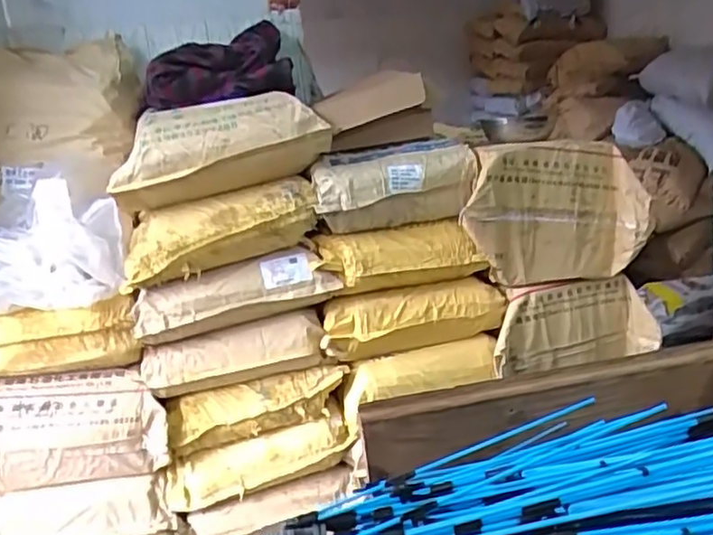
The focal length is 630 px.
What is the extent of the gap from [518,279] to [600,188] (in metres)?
0.283

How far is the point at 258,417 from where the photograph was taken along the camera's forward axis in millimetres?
1391

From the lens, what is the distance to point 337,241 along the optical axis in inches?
53.89

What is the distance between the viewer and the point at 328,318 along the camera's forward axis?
1394 mm

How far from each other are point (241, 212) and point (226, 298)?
18.5cm

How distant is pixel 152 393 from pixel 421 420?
1023mm

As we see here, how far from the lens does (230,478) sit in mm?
1387

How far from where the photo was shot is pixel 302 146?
1.302 meters

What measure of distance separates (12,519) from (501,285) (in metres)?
1.155

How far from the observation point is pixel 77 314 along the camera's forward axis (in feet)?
4.142

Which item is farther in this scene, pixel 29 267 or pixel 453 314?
pixel 453 314

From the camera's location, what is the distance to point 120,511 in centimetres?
134.6

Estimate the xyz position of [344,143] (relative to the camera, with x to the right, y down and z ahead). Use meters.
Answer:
(-0.026, -0.281, 1.417)

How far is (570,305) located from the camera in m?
1.451

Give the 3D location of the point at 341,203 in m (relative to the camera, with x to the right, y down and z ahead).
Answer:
(-0.031, -0.132, 1.303)

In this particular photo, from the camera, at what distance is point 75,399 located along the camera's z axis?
4.283 feet

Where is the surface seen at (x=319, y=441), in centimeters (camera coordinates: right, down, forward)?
(-8.3, 39.3, 141.6)

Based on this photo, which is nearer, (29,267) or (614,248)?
(29,267)

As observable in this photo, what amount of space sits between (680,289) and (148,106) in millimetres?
2123

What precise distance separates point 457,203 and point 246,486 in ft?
2.581

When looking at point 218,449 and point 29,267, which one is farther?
point 218,449
